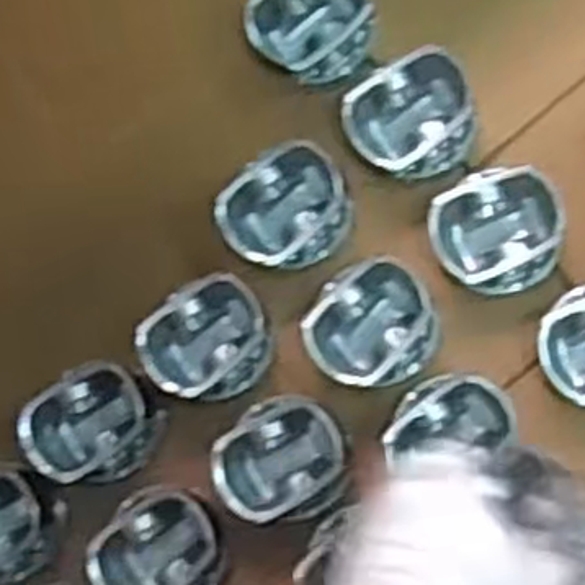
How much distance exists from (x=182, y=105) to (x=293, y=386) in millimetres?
198

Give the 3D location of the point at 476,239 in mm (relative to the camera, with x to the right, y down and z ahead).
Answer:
(113, -32, 701)

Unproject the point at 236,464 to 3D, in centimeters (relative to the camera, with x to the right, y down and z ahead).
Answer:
(-3.5, 10.7, 70.6)

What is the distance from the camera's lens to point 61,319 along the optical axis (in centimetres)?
76.7

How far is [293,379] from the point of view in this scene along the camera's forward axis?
2.355ft

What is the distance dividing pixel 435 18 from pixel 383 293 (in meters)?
0.195

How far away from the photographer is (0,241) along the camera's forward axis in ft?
2.523

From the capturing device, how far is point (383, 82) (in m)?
0.684

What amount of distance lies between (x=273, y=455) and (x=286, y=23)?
26.8cm

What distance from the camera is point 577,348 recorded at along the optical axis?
68.2 centimetres

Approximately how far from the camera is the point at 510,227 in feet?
2.287

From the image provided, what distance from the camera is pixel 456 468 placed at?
52.3cm

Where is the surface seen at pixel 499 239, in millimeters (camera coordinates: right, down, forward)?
(126, -32, 696)

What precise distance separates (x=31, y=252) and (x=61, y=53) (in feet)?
0.434

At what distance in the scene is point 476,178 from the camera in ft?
2.212

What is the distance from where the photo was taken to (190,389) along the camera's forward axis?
692 mm

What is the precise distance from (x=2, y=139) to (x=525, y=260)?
35.3cm

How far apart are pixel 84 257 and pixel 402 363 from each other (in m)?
0.232
